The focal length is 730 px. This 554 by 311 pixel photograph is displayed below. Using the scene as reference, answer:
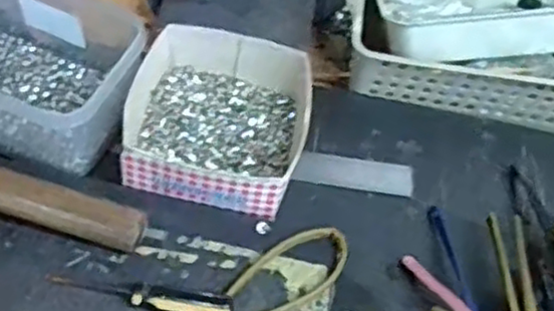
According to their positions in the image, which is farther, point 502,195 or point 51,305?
point 502,195

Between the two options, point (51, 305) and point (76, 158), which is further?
point (76, 158)

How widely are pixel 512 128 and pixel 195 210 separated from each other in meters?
0.305

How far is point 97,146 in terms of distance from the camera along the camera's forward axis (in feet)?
1.869

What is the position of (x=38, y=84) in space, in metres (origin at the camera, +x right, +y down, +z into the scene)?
(-0.202, -0.060, 0.613)

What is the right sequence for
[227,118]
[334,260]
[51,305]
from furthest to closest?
1. [227,118]
2. [334,260]
3. [51,305]

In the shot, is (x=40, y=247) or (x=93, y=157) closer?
(x=40, y=247)

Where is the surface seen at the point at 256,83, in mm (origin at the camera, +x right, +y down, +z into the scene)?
(-18, -61, 628)

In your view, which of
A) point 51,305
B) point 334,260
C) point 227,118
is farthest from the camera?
point 227,118

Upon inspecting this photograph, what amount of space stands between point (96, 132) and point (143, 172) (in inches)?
2.72

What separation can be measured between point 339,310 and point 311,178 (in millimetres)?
122

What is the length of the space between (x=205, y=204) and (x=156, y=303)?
0.098 meters

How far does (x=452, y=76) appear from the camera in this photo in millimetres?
643

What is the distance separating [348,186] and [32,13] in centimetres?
30.5

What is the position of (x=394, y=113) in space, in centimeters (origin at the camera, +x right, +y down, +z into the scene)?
(10.4, -3.7, 65.2)

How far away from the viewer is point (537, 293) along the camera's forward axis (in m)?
0.526

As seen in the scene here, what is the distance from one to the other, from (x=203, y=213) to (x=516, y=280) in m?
0.234

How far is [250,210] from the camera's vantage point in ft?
1.799

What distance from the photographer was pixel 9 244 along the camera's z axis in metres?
0.500

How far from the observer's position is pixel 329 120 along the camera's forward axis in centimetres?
63.7

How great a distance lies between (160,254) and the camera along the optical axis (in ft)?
1.684

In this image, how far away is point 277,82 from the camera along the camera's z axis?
627 millimetres

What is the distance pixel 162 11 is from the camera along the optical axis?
669 millimetres
